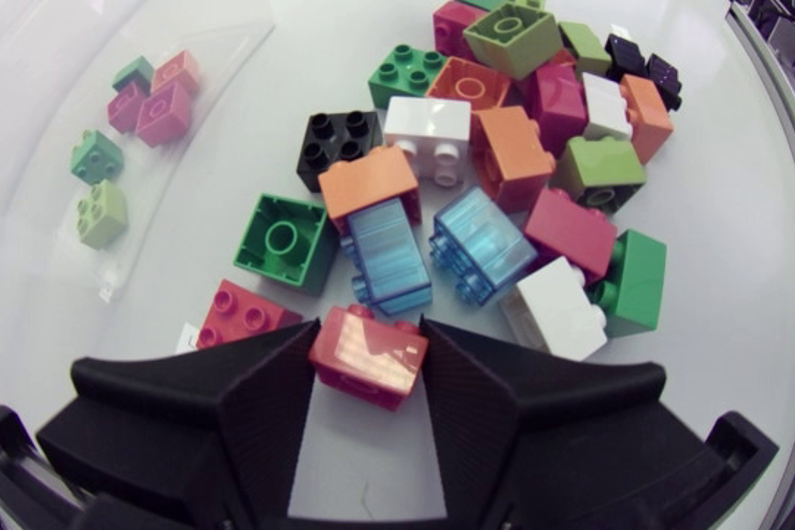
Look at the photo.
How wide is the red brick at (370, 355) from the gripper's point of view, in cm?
Approximately 3.0 cm.

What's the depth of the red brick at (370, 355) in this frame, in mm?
Approximately 90 mm.

